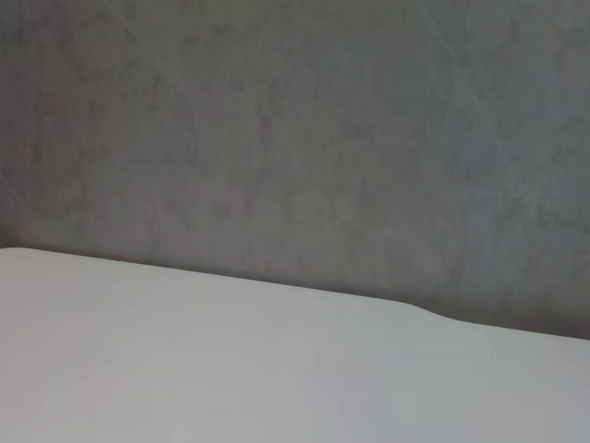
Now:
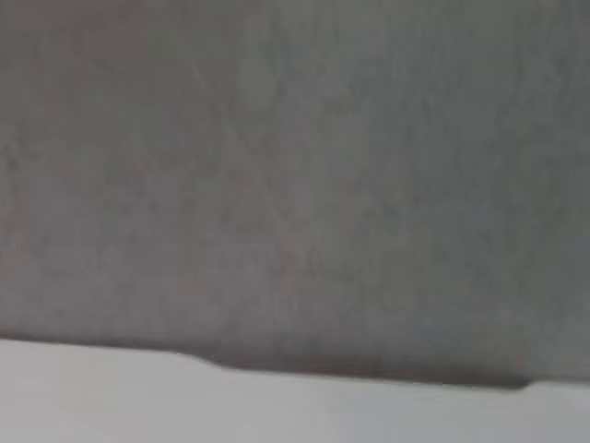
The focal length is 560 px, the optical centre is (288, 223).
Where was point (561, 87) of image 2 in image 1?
out of view
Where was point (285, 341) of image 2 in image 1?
[510, 295]
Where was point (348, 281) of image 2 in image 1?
[583, 232]
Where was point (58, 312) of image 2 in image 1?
[297, 257]
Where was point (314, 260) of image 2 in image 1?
[545, 209]
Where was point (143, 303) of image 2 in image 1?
[370, 251]
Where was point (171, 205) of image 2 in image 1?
[400, 154]
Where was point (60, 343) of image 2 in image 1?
[297, 287]
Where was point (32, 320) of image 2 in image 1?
[276, 264]
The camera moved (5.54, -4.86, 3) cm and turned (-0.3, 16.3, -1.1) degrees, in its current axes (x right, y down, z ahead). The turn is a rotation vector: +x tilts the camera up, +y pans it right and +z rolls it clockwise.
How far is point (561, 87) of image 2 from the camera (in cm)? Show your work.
Match in image 1: out of view, so can't triangulate
Depth by eye: about 50.6 cm
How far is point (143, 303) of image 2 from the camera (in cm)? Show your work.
Match in image 1: (370, 251)
Lens distortion: small
Without the rotation = (370, 251) rotated by (0.3, -16.3, 1.1) degrees = (209, 248)
Disparity in x = 209 - 143 = 66 px
Pixels from centre = 209 - 288 = -79 px
Depth = (focal length * move right - pixels from centre * move ahead) / disparity = (560 * 5.54 - (-79) * 3) / 66 = (3102.4 - (-237)) / 66 = 3339.4 / 66 = 50.6 cm
